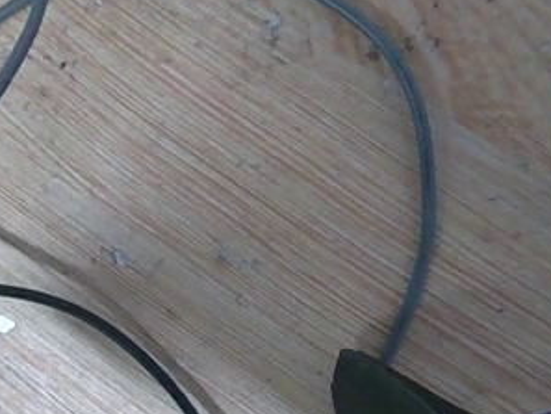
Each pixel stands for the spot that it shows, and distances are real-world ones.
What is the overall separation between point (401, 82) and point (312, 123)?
0.061ft

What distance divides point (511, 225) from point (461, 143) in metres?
0.02

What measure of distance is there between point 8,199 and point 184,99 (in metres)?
0.05

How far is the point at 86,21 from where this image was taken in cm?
15.8

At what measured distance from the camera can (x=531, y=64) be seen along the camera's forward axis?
14.6 cm

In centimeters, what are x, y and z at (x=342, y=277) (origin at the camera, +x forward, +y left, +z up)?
(15.4, -1.3, -1.5)

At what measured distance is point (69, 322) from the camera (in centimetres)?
16.4

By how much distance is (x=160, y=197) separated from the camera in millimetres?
159

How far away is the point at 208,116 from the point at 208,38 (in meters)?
0.02

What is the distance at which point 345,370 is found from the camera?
0.15m

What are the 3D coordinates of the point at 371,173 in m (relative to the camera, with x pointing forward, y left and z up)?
(0.152, -0.019, 0.006)

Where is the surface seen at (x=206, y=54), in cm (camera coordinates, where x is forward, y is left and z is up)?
(15.5, 1.5, 3.1)

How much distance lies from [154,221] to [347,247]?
42 millimetres

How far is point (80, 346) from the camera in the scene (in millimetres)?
164

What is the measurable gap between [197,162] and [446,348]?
6.4cm

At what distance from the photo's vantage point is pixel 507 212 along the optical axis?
0.487ft

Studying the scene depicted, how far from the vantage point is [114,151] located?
15.9 centimetres

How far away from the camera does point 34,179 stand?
0.16m
